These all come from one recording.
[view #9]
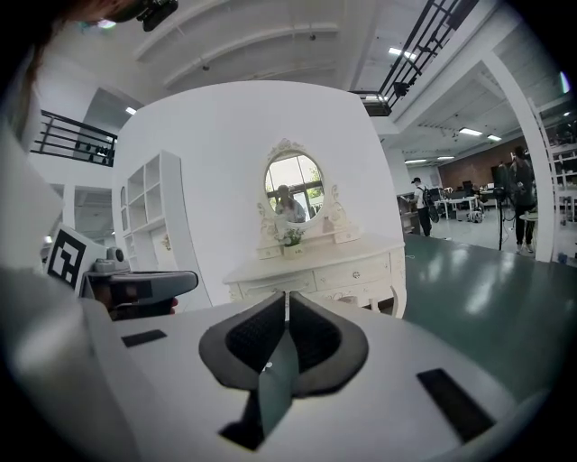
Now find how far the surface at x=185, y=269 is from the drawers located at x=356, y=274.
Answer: 130.3 centimeters
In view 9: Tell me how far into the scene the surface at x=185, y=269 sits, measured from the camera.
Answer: 99.4 centimeters
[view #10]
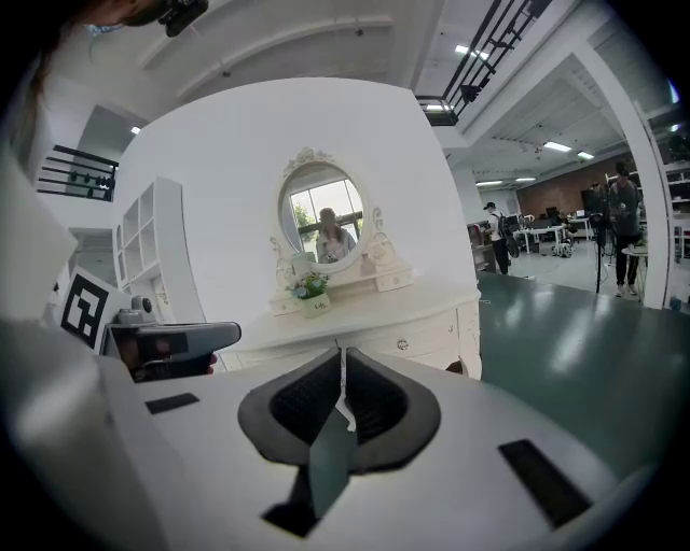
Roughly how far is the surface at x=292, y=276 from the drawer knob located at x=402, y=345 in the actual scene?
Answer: 62.1 centimeters
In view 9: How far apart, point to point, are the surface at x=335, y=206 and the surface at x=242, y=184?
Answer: 74.5 centimeters
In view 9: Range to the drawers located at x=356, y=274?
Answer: 59.2 centimeters
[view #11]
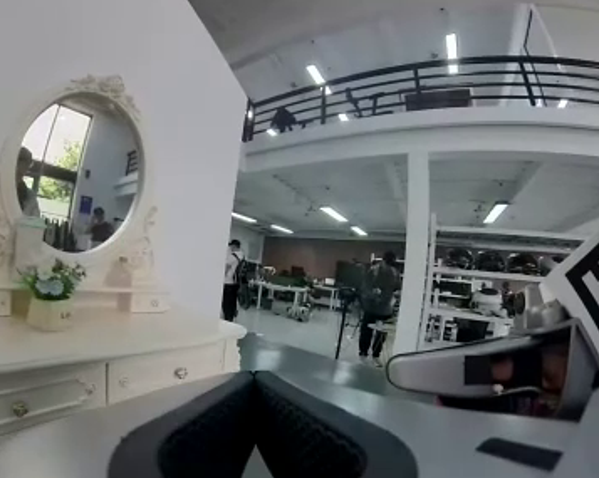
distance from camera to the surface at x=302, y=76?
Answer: 425.1 centimeters
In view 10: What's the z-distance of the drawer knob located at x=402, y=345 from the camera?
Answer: 45.8 centimeters
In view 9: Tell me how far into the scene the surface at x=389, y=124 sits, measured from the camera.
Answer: 221.5 centimeters
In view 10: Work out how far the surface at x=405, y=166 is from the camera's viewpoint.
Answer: 78.8 centimeters
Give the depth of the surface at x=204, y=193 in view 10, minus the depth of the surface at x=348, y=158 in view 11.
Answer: -222.7 centimeters
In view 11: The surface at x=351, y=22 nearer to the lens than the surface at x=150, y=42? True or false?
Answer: false
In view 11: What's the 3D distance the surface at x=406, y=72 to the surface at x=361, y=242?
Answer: 305.9 centimeters
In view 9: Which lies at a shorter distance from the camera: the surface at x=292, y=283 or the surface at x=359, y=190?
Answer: the surface at x=292, y=283
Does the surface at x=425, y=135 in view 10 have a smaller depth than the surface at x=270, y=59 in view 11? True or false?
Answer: true
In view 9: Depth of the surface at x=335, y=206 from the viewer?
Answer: 96.8 centimeters
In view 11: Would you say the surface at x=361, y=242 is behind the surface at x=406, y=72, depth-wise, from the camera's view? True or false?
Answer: true
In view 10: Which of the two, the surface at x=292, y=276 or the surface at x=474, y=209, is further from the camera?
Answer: the surface at x=474, y=209
